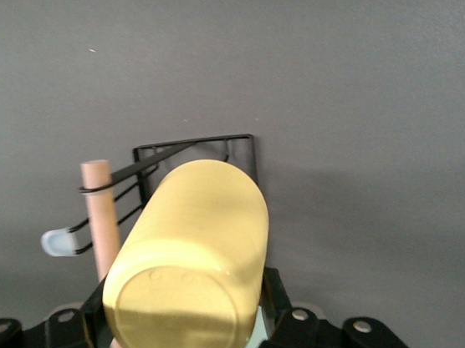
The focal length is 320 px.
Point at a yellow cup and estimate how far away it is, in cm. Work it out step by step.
Pixel: (182, 288)
Endpoints: (129, 234), (257, 301)
Apparent span = √((257 − 129)² + (301 − 234)²) = 144 px
Physical span ≈ 5.4 cm
Depth = focal length × physical span ÷ apparent span = 320 × 5.4 ÷ 144 = 12.0 cm
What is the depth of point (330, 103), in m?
0.299
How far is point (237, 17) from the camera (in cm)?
30.1
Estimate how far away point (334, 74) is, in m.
0.292
